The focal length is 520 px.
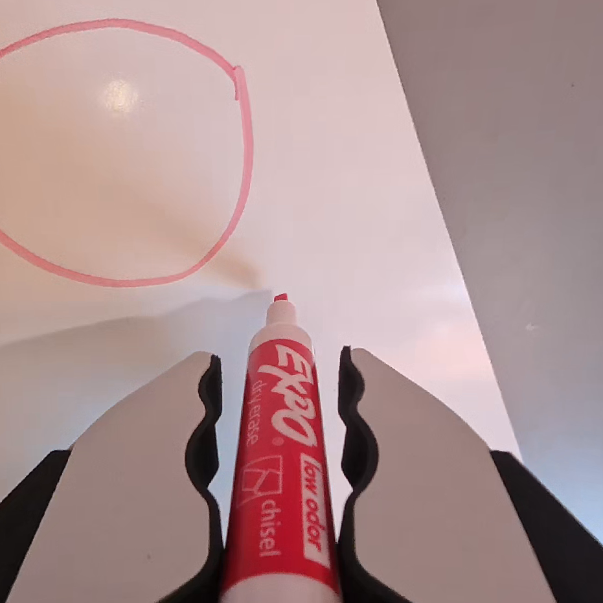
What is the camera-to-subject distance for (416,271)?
17.1cm

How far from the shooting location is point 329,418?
17.3 centimetres

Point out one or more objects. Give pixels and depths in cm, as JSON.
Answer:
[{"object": "red marker", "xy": [282, 476], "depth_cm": 8.0}]

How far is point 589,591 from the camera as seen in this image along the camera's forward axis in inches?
2.55

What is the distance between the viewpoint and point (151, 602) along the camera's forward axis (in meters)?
0.061

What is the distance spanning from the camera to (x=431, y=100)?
6.57 inches

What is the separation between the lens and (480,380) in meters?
0.178

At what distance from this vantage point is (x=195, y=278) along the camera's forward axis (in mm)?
163

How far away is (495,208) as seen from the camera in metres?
0.173
